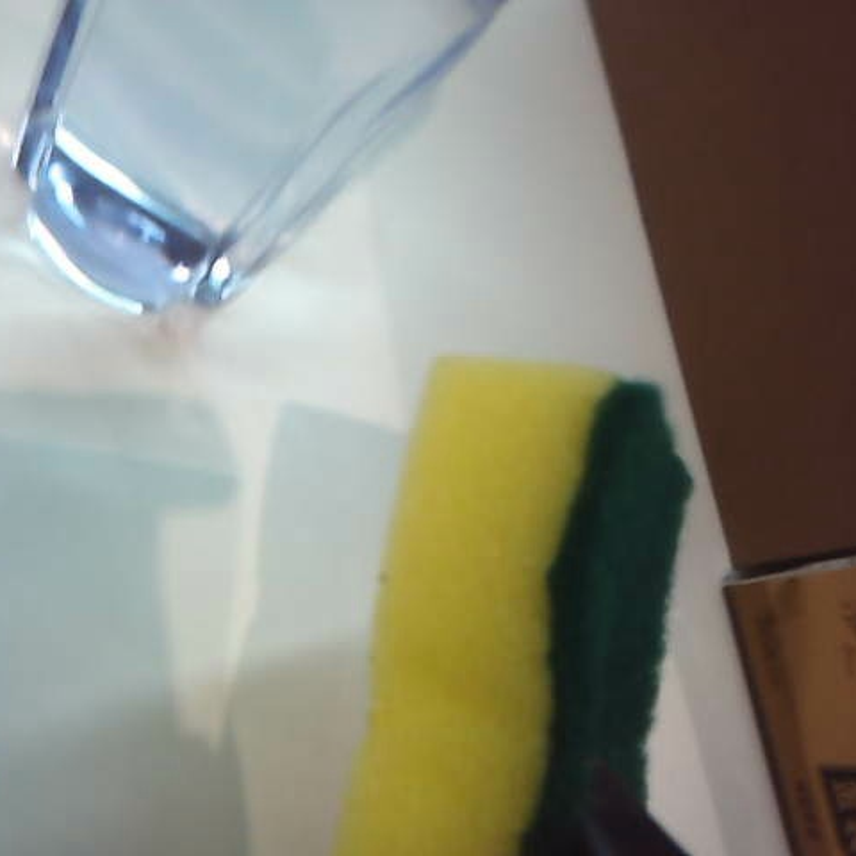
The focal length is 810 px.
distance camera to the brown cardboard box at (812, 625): 0.240 m
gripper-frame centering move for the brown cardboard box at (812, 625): right 0.148 m; down 0.087 m
